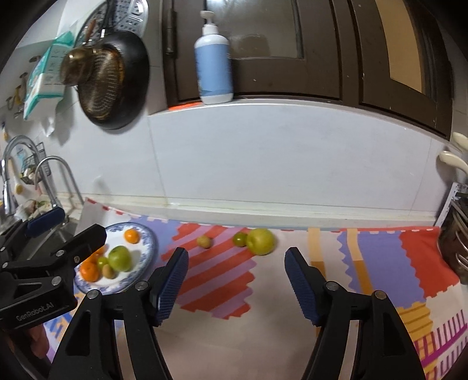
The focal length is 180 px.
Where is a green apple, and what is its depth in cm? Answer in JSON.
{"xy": [260, 239], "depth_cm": 29.1}
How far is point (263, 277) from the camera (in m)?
0.270
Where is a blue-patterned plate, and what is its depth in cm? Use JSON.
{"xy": [142, 252], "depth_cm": 31.3}
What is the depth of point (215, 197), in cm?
36.3
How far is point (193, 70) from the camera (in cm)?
28.7
